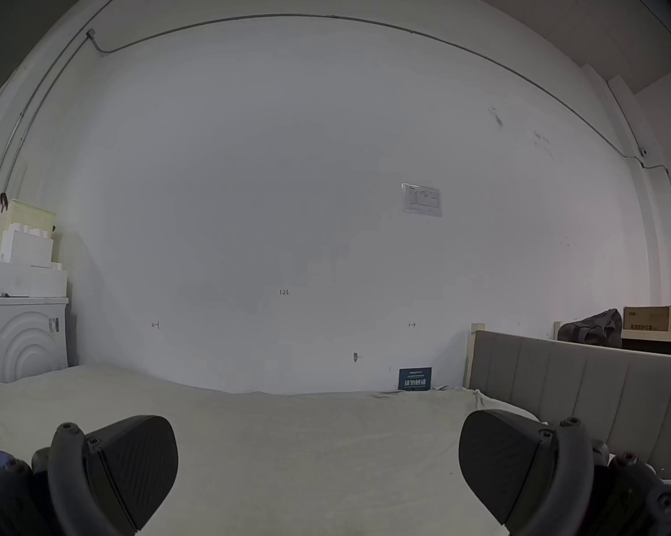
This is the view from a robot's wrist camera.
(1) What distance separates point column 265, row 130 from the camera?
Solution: 1.206 m.
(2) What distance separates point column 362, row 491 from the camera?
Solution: 0.403 m.
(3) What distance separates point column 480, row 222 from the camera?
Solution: 1.293 m.
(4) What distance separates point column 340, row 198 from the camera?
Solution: 1.205 m.
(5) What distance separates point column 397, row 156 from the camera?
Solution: 1.276 m.
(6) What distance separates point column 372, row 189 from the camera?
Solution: 1.231 m.
